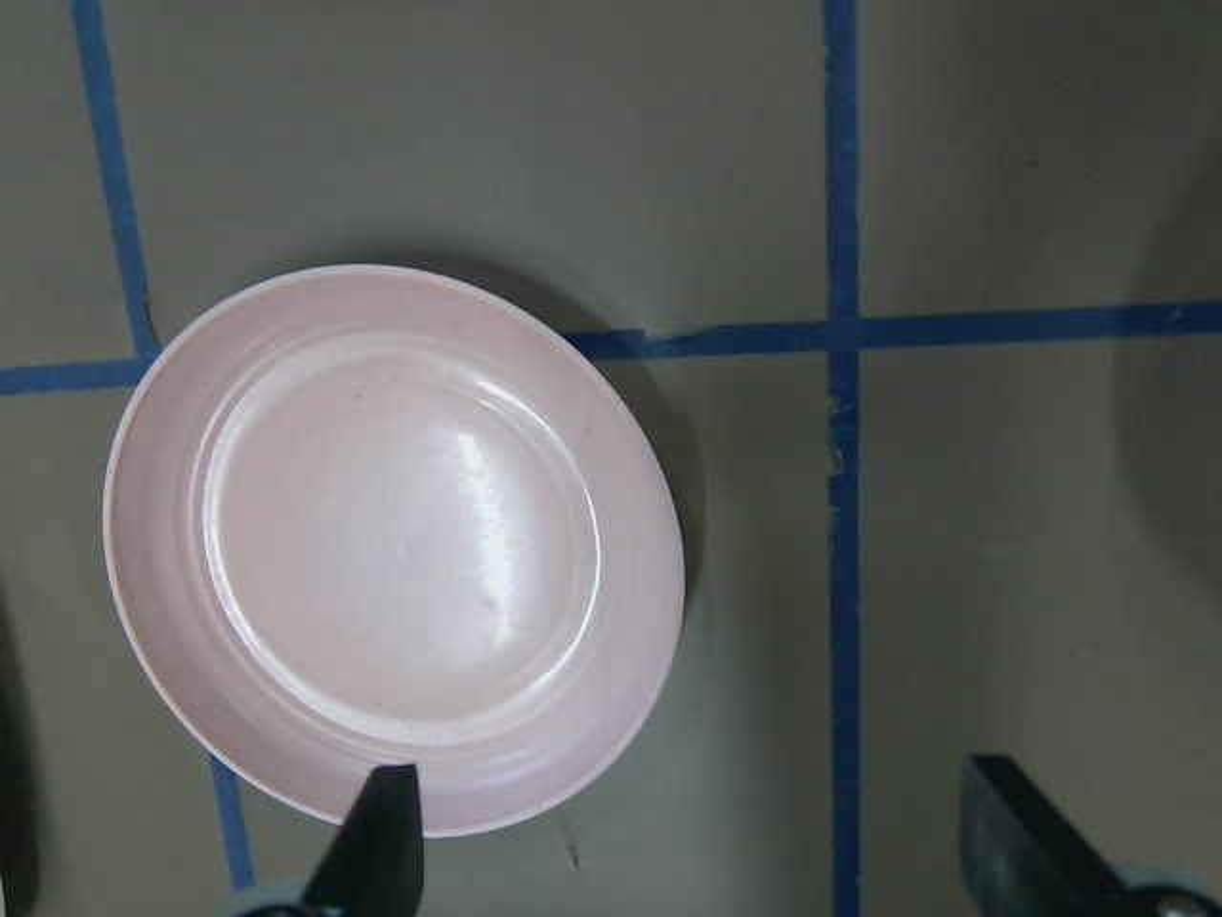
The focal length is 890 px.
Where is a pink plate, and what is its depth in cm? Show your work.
Pixel: (392, 533)
Endpoints: (106, 506), (682, 591)
Size in the image = √((682 − 106)² + (591 − 506)²) = 582 px
Actual size ≈ 20.4 cm
Depth = focal length × actual size / size in the image = 890 × 20.4 / 582 = 31.2 cm
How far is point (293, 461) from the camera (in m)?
0.318
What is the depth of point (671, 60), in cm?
27.6
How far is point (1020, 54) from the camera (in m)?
0.264
